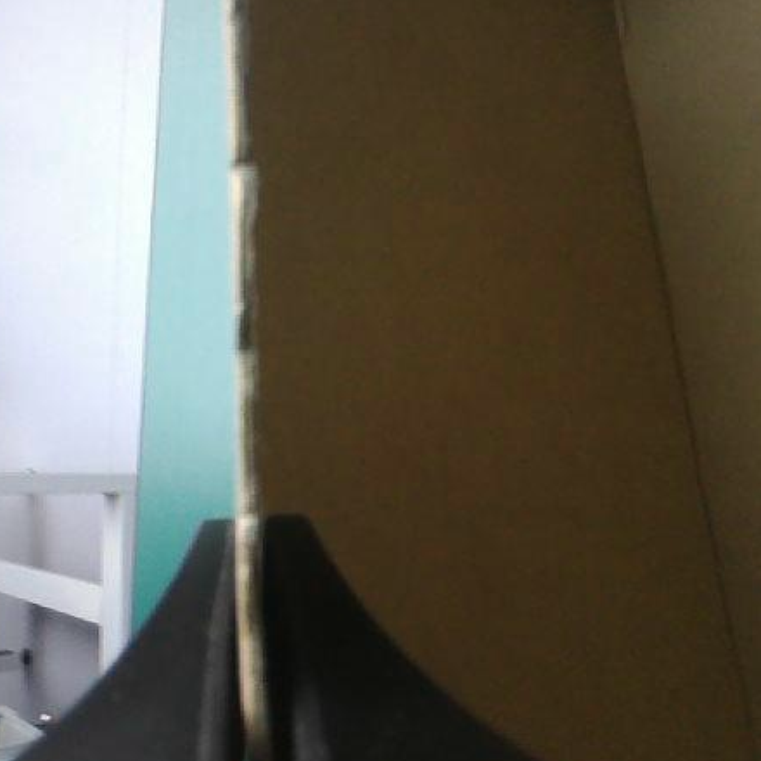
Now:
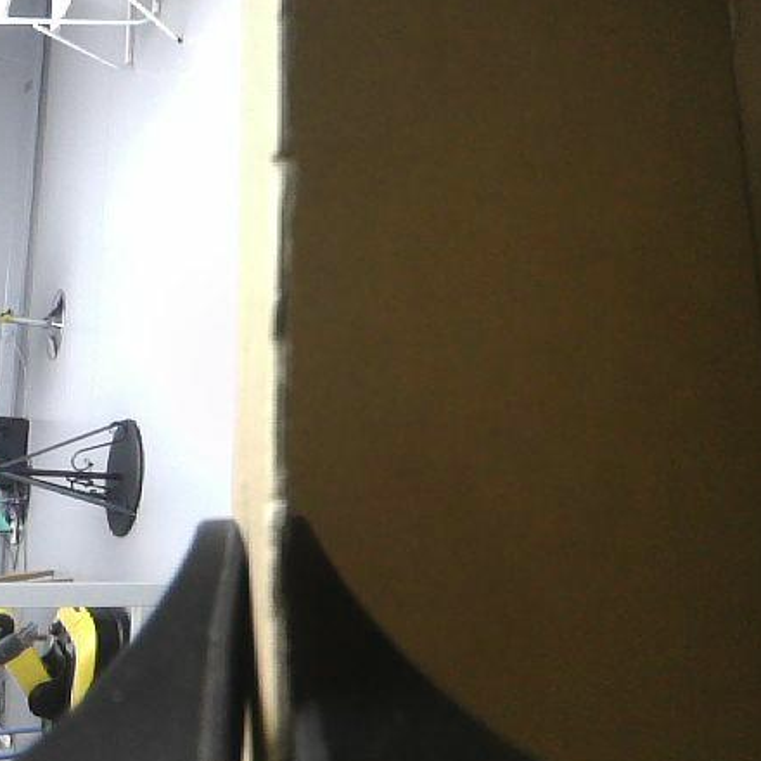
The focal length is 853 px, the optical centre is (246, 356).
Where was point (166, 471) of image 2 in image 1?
[7, 354]
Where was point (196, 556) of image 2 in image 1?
on the gripper
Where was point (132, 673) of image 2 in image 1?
on the gripper
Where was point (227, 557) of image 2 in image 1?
on the gripper
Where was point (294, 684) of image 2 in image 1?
on the gripper
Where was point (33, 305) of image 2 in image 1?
out of view
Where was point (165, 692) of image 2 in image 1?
on the gripper
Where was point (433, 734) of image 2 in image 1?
on the gripper
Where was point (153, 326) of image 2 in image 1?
out of view
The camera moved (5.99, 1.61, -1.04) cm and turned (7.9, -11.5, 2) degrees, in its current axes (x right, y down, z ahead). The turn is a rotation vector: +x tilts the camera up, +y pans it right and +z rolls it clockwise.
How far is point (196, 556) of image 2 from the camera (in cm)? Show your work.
Match in image 1: it moves with the camera, so can't triangulate
Depth by eye ≈ 10.3 cm
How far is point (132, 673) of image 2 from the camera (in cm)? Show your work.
Match in image 1: it moves with the camera, so can't triangulate
Depth by eye ≈ 7.9 cm
